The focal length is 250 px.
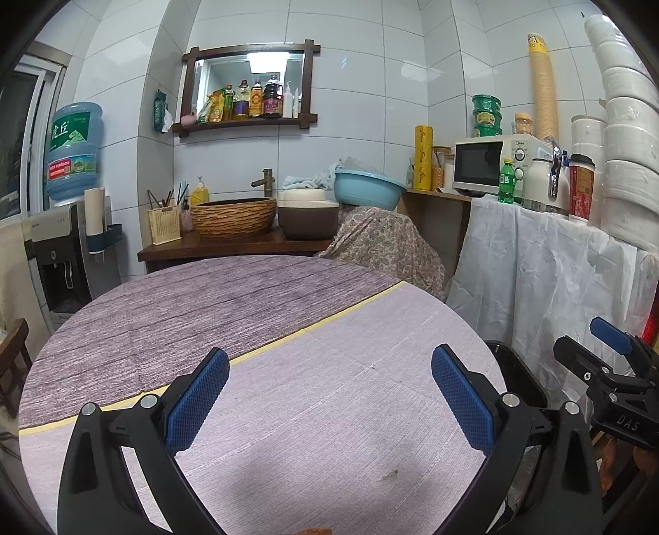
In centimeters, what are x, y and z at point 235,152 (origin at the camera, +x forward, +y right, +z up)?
(116.0, -50.3, 65.8)

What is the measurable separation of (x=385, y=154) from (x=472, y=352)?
4.259 feet

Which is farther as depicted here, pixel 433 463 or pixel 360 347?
pixel 360 347

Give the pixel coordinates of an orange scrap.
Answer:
(315, 531)

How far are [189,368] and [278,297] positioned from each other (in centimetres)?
23.5

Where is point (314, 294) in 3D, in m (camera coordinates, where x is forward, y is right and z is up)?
(0.492, -0.031, -0.036)

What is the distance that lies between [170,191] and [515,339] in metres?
1.39

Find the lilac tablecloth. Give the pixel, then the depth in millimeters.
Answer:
(330, 412), 234 millimeters

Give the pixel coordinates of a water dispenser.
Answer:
[67,210]

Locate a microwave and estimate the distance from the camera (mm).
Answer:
(490, 165), 783 mm

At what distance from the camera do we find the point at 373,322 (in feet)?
1.32

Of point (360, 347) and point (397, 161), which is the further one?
point (397, 161)

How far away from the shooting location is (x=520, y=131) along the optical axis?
25.38 inches

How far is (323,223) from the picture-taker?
0.92m

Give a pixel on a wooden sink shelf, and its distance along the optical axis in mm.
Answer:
(231,247), 885 mm

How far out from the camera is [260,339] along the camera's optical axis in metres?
0.35

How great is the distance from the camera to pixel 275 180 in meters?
1.26

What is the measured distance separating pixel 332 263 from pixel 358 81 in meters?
1.19

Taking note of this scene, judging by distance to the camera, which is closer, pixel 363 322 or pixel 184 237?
pixel 363 322

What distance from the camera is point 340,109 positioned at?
1182 millimetres

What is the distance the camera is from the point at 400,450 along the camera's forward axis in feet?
0.61

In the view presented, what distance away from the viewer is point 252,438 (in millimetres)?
195
